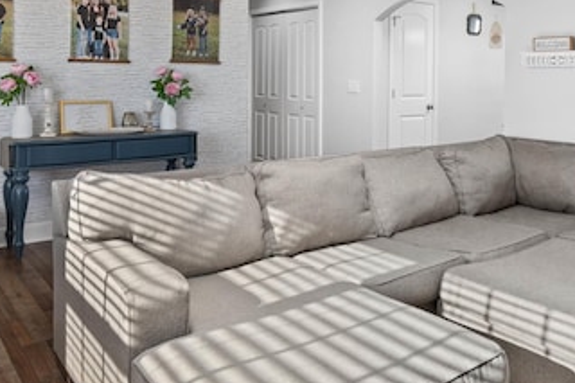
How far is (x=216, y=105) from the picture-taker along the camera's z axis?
5857 millimetres

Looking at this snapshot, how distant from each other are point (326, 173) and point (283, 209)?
0.32 metres

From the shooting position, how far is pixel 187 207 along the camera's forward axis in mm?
2610

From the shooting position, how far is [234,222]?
2.70 m

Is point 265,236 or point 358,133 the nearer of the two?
point 265,236

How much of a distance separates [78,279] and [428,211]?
1.80 metres

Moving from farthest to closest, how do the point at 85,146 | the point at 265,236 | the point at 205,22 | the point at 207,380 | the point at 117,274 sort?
the point at 205,22
the point at 85,146
the point at 265,236
the point at 117,274
the point at 207,380

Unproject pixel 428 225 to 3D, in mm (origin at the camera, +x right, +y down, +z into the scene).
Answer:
(766, 182, 3379)

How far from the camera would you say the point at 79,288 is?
2433 mm

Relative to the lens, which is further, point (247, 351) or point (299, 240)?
point (299, 240)

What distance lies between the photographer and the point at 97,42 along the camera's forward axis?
517cm

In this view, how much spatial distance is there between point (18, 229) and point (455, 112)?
14.3 ft

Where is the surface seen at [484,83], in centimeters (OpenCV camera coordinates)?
(210, -115, 651)

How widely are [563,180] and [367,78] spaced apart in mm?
2595

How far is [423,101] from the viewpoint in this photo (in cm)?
655

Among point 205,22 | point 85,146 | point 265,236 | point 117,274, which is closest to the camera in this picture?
point 117,274

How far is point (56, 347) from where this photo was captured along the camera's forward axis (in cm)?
289

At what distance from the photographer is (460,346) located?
1871 mm

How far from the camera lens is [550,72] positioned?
4.25 meters

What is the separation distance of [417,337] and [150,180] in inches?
50.3

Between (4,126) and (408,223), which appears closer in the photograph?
(408,223)

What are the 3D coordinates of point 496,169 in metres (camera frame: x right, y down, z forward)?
(1.28, -0.13, 3.75)

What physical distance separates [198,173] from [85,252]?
0.62 metres
